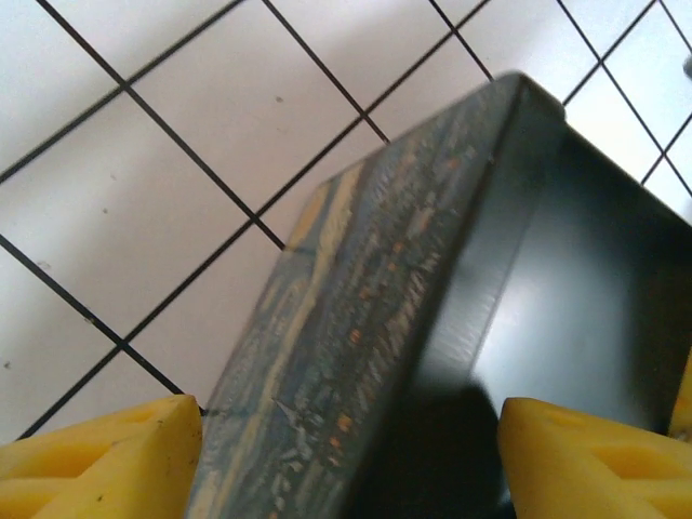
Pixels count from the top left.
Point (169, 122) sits 24.0 cm from the camera.
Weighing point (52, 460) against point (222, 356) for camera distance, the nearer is point (52, 460).
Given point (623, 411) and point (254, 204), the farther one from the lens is point (254, 204).
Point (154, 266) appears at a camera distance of 23.5 cm.
